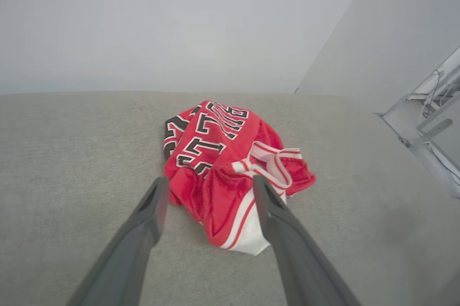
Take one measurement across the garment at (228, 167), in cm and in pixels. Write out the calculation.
Actual size ≈ 16.0 cm
Opposite edges: (190, 215), (266, 122)
Size in the image = √((266 - 190)² + (215 - 122)²) = 120 px
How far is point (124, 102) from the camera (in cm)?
38.1
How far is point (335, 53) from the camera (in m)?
0.785
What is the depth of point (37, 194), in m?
0.237
